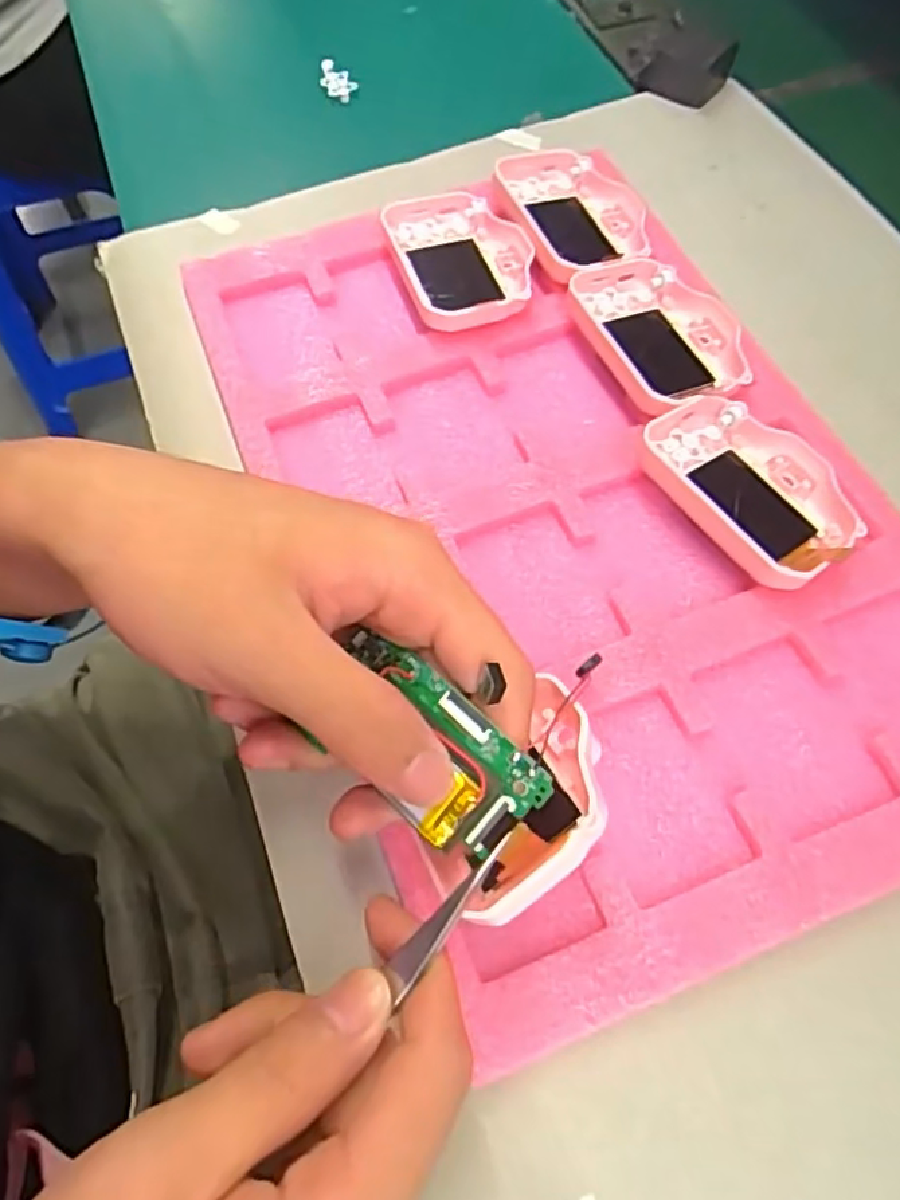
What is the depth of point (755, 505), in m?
0.297
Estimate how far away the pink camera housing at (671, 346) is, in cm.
35.1
